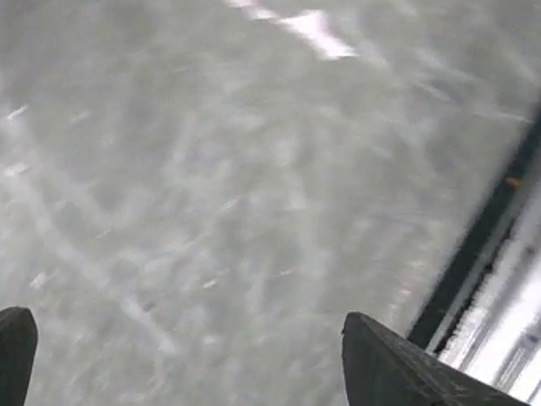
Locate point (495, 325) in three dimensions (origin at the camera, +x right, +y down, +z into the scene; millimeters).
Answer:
(130, 72, 373)

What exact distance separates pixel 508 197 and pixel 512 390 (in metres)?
0.12

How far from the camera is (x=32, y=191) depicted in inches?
14.02

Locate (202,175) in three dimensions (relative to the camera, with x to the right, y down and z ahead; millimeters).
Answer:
(-39, -16, 358)

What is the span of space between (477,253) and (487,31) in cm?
12.2

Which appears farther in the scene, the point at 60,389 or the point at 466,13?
the point at 60,389

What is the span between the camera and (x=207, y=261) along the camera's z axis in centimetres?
36.4

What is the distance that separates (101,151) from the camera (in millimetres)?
354

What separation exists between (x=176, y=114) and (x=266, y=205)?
0.07m

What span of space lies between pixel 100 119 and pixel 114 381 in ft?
0.52

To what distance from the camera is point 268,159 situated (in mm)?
357

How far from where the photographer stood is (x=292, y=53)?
1.149 feet

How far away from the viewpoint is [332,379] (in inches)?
14.82

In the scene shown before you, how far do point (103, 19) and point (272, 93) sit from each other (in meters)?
0.10

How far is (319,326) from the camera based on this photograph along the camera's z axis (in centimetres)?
37.2

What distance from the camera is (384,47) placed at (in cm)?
35.1

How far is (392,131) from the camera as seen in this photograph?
35.8cm

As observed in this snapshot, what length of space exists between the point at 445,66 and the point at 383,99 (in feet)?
0.12

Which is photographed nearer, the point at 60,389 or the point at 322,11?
the point at 322,11

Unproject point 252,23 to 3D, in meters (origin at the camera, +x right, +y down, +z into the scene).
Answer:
(-0.011, -0.097, 0.348)

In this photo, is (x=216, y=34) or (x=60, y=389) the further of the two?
(x=60, y=389)
